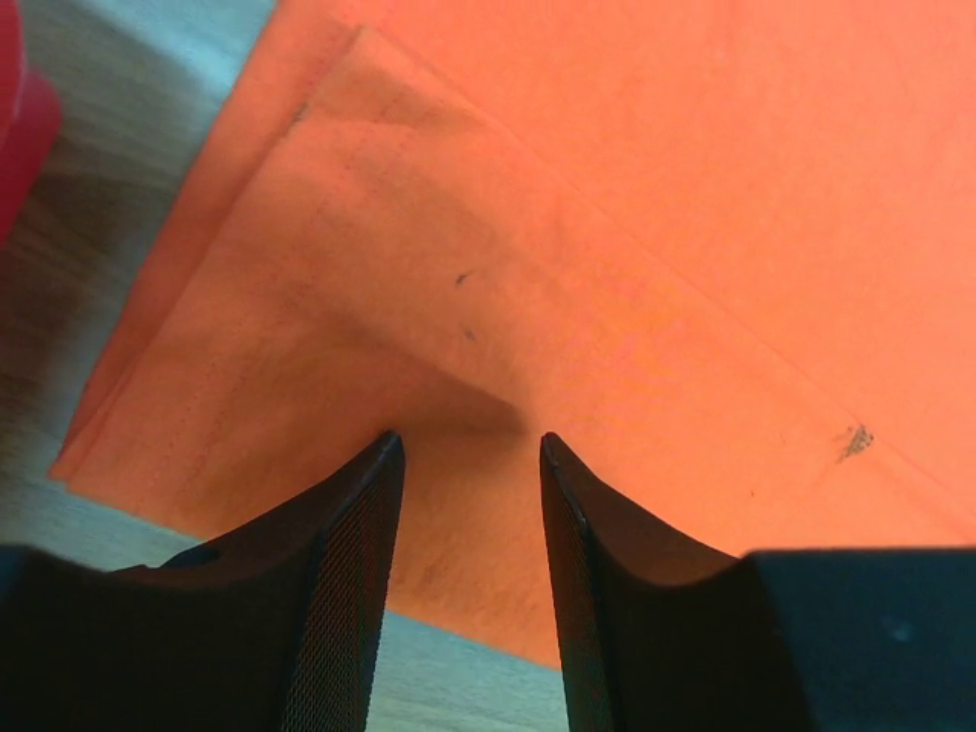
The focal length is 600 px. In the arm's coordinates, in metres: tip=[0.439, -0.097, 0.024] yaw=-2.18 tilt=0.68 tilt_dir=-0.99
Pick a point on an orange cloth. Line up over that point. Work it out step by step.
Orange cloth: pixel (679, 250)
Going straight down, the gripper lands at: (455, 433)
Gap right in the image ≈ 0.063 m
Gap up in the image ≈ 0.048 m
Image right, in the arm's axes = (cos(yaw), sin(yaw)) = (cos(-2.18), sin(-2.18)) = (-0.572, -0.820)
Image up, in the arm's axes = (-sin(yaw), cos(yaw)) = (0.820, -0.572)
Move = gap right × image right + gap up × image up = 0.063 × (-0.572, -0.820) + 0.048 × (0.820, -0.572) = (0.003, -0.079) m
Goal = tip + move = (0.439, -0.097) + (0.003, -0.079) = (0.442, -0.176) m
Length of the move = √(0.003² + (-0.079)²) = 0.079 m
Already lined up (within 0.02 m)? 0.079 ≥ 0.02, so no
